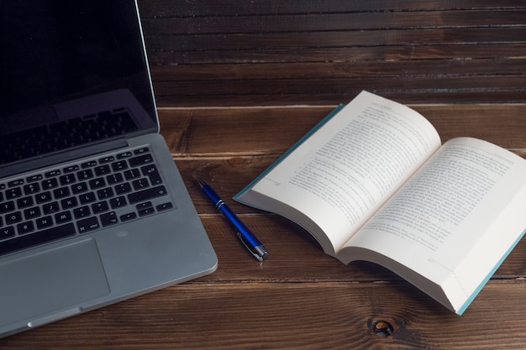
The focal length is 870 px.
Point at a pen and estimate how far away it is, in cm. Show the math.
Pixel: (237, 223)
Edge pixels: (198, 178), (265, 258)
Span in the image = sqrt((265 - 198)^2 + (258 - 178)^2) = 104 px
True span ≈ 11.3 cm
Distance = focal length * true span / span in the image = 870 * 11.3 / 104 = 94.5 cm
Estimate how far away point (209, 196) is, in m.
0.99
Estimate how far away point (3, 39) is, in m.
0.90
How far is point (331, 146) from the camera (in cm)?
100.6
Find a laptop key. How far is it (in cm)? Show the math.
Pixel: (147, 194)
Edge pixels: (128, 200), (165, 189)
Span in the image = sqrt((165 - 128)^2 + (200 - 189)^2) = 39 px
True span ≈ 4.3 cm
Distance = focal length * true span / span in the image = 870 * 4.3 / 39 = 95.9 cm
